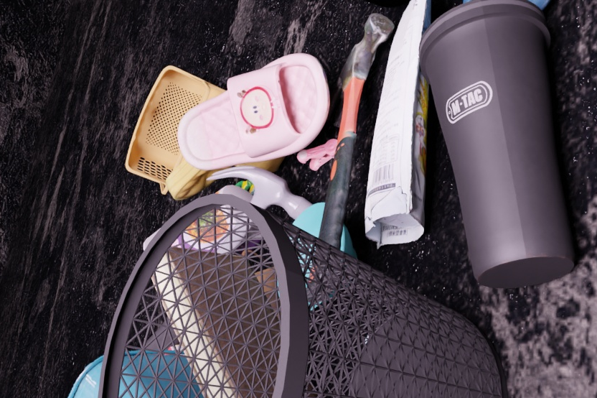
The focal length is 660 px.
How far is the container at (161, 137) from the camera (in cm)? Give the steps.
Opposite edges: (195, 75), (139, 176)
Physical span parallel to the image plane ≈ 18.6 cm
Span in the image = √((195 − 139)² + (176 − 75)²) = 115 px
Distance from the camera = focal length × physical span ÷ span in the image = 660 × 18.6 ÷ 115 = 106.7 cm
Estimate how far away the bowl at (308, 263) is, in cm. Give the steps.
Opposite edges: (313, 203), (333, 298)
Physical span parallel to the image plane ≈ 10.4 cm
Span in the image = √((333 − 313)² + (298 − 203)²) = 97 px
Distance from the camera = focal length × physical span ÷ span in the image = 660 × 10.4 ÷ 97 = 70.8 cm
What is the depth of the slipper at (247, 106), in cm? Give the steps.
Opposite edges: (179, 150), (329, 88)
Physical span parallel to the image plane ≈ 18.8 cm
Span in the image = √((329 − 179)² + (150 − 88)²) = 162 px
Distance from the camera = focal length × physical span ÷ span in the image = 660 × 18.8 ÷ 162 = 76.6 cm
